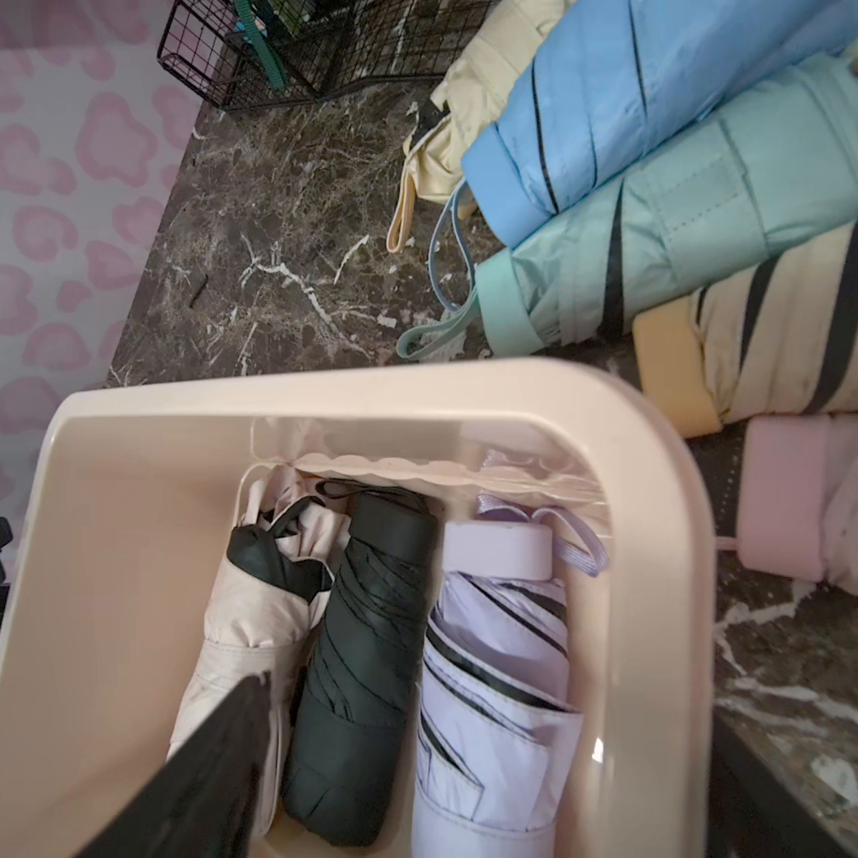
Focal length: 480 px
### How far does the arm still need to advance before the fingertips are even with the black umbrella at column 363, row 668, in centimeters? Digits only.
7.3

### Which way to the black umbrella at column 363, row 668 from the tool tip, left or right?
left

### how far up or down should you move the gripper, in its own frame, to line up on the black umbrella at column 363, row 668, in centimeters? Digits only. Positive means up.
-8.0

